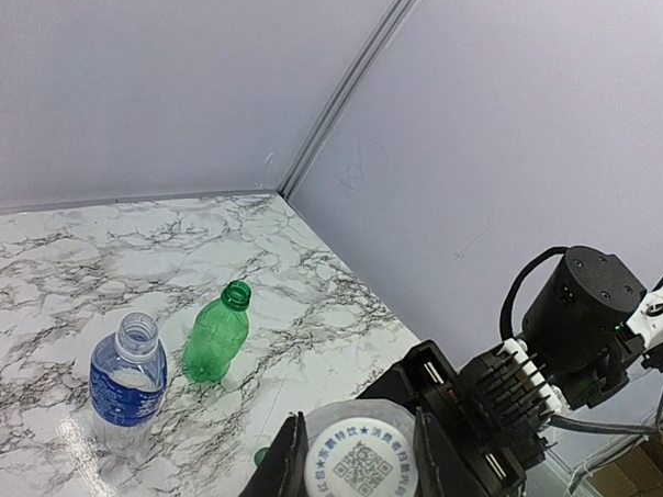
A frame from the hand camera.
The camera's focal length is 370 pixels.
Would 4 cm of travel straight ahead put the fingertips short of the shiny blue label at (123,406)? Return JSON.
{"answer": true}
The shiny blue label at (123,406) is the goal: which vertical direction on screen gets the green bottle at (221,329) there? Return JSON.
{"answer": "down"}
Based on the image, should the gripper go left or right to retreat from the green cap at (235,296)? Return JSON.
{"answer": "right"}
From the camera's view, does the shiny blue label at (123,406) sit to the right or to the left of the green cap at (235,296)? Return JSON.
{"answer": "left"}
